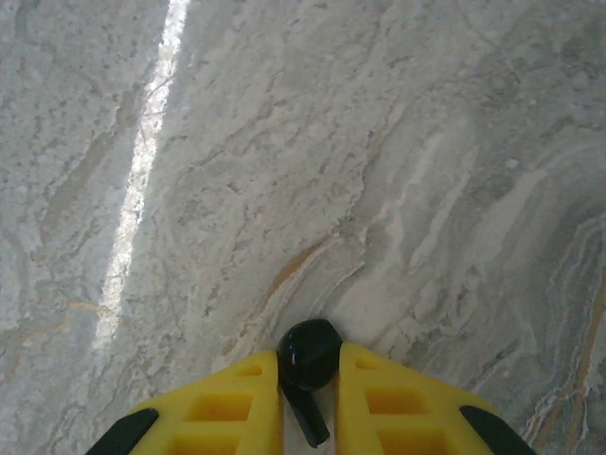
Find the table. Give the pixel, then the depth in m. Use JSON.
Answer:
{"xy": [284, 142], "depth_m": 0.090}

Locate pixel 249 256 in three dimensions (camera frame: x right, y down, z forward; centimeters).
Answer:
(-1.4, 0.7, 9.4)

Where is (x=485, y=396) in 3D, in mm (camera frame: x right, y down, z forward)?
(47, 44, 95)

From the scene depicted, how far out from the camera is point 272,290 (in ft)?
0.309

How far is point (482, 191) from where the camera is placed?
9.0 centimetres

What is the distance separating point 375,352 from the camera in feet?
0.312

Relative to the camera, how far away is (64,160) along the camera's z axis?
0.304 feet

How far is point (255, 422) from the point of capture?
6.0cm

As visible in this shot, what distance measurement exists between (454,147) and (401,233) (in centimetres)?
2.4

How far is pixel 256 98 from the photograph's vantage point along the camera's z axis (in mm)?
89

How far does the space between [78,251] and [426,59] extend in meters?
0.099

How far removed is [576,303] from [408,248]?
0.044m

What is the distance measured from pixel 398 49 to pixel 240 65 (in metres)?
0.038

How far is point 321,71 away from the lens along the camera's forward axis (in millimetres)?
88

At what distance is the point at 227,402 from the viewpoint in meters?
0.072
